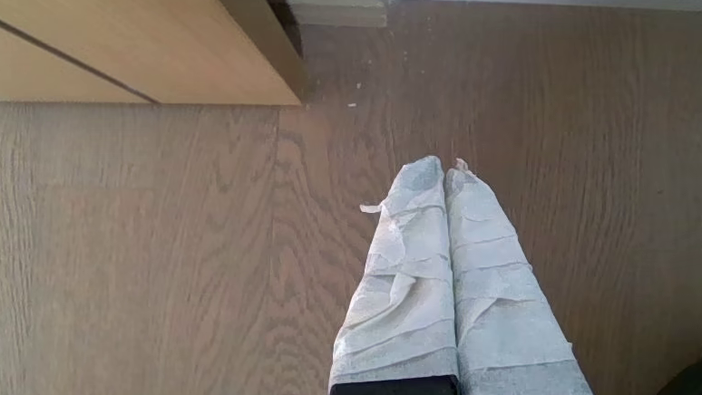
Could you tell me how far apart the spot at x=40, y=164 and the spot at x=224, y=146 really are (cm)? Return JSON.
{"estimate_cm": 21.0}
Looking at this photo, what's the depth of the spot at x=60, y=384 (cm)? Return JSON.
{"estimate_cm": 67.2}
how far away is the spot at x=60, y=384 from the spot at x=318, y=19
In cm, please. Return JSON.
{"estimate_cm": 50.2}
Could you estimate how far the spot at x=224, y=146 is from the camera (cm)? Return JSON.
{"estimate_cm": 66.8}
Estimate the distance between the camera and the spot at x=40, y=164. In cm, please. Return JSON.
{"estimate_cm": 68.0}
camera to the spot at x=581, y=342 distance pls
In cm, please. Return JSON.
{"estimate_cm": 63.2}
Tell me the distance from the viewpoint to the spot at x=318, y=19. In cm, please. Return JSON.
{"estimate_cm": 66.1}
